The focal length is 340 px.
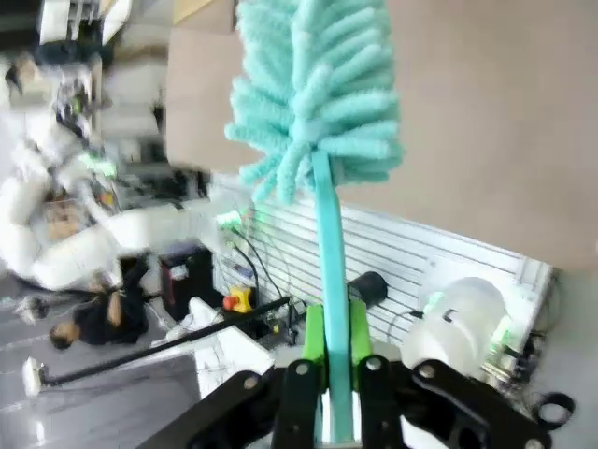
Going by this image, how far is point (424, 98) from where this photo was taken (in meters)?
0.447

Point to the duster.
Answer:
(313, 84)

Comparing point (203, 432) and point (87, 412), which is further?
point (87, 412)

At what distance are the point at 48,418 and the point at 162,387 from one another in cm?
144.9

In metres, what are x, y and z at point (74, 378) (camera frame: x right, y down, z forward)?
(-0.389, 0.253, 0.449)

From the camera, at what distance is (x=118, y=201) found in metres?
2.063

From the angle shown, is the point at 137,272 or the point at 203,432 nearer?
the point at 203,432

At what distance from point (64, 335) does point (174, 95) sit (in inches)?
97.33

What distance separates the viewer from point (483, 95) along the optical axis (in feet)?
1.257

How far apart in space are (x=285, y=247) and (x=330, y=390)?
0.839m

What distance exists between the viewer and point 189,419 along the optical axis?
86 millimetres

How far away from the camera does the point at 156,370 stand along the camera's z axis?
358.9 cm

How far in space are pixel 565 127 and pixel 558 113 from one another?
0.020 metres

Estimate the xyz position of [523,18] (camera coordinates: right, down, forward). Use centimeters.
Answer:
(29.4, -28.0, 30.7)

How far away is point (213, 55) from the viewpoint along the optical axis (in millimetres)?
796

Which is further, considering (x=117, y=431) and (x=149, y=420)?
(x=149, y=420)

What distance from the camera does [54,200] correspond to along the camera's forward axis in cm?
251.2

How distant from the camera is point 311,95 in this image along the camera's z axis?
12.3 centimetres
